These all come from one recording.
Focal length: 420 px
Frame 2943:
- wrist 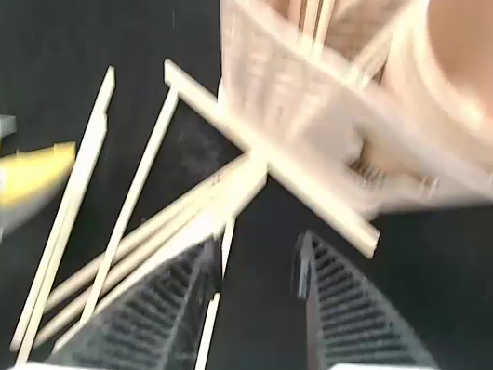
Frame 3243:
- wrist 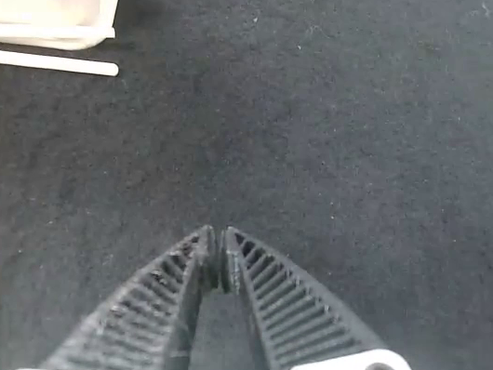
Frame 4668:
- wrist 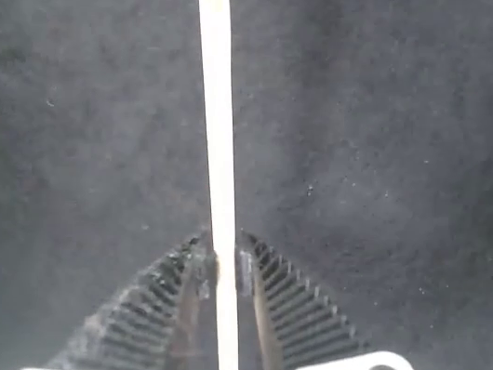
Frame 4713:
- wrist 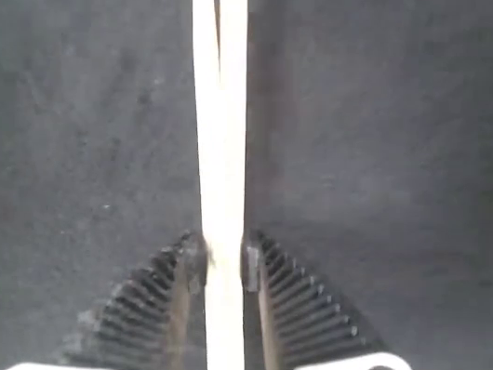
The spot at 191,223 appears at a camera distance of one hundred forty-one millimetres.
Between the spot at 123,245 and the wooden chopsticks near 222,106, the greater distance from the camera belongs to the spot at 123,245.
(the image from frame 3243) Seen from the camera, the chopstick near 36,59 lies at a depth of two hundred six millimetres.
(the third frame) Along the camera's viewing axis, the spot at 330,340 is eighty-eight millimetres out.
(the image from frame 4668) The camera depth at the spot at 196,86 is one hundred fifty-five millimetres.
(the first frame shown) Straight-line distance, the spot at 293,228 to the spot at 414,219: eighty-eight millimetres.
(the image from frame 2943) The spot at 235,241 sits two hundred ninety-two millimetres from the camera.
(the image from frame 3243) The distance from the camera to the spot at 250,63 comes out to two hundred twenty millimetres.
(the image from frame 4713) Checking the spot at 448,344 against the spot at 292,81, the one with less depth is the spot at 292,81.
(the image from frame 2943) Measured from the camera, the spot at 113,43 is two hundred ninety-seven millimetres away.
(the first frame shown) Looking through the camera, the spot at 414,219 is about three hundred three millimetres away.
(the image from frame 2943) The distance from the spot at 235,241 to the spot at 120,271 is eighty millimetres.
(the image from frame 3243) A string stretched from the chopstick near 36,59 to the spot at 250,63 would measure one hundred four millimetres.
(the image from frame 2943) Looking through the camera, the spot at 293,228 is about two hundred ninety-six millimetres away.
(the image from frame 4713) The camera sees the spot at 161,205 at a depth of one hundred thirty-eight millimetres.
